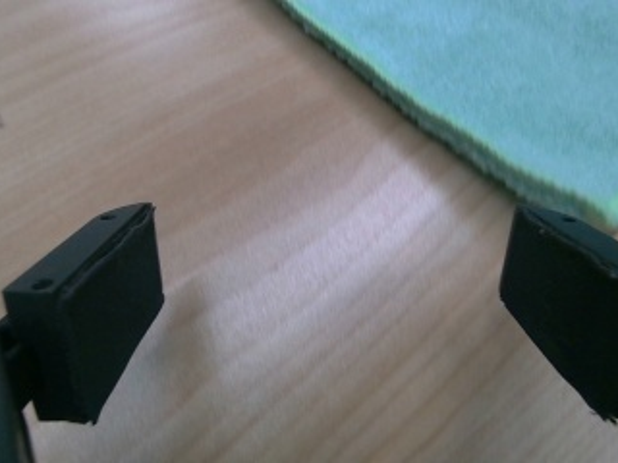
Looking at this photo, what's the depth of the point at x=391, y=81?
0.144 m.
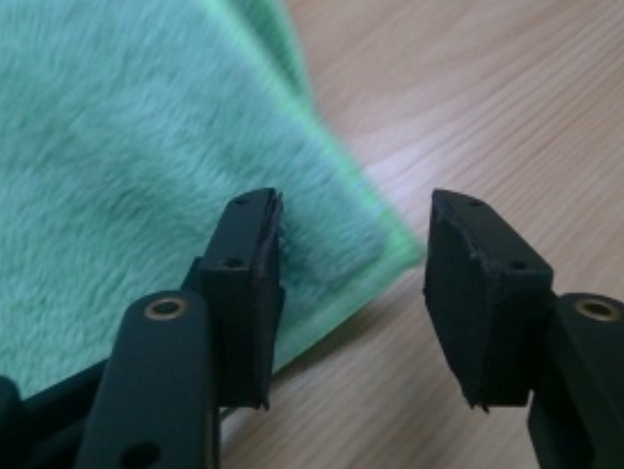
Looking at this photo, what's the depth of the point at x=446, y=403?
0.115 m.
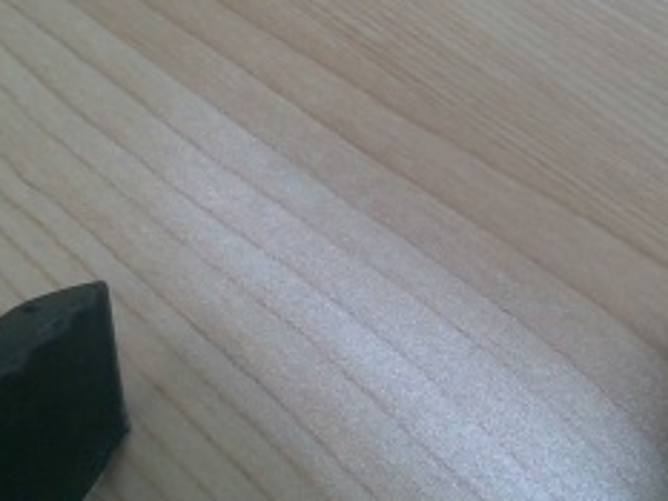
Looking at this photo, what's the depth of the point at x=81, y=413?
0.074 m.
